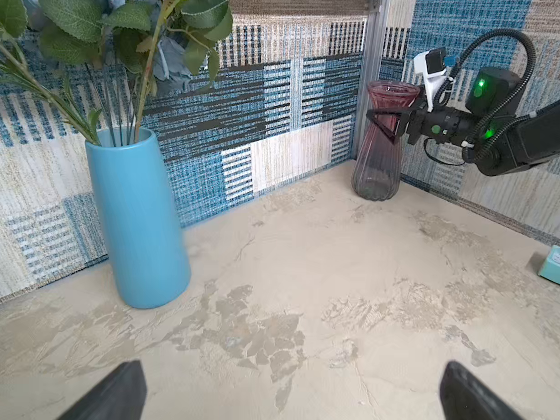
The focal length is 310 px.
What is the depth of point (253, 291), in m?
0.46
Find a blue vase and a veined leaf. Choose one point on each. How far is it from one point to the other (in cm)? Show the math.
Blue vase: at (140, 225), depth ≈ 36.2 cm
Veined leaf: at (70, 6), depth ≈ 26.2 cm
Offset across the image ≈ 18.2 cm
Depth offset = 36.2 - 26.2 = 10.0 cm
Straight-line distance = √(offset across the image² + depth offset²) = √(18.2² + 10.0²) = 20.8 cm
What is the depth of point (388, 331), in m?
0.40
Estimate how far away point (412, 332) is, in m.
0.40
